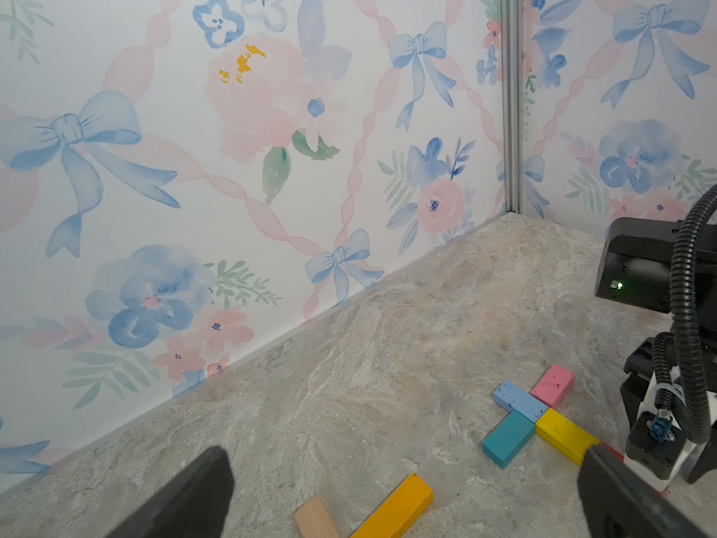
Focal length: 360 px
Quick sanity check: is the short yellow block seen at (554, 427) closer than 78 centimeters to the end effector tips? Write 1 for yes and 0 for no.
1
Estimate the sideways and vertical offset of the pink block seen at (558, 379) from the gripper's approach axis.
18.9 centimeters to the right; 25.3 centimeters down
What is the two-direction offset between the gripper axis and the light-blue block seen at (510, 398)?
12.7 centimeters to the right; 26.3 centimeters down
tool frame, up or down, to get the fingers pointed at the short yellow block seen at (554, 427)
down
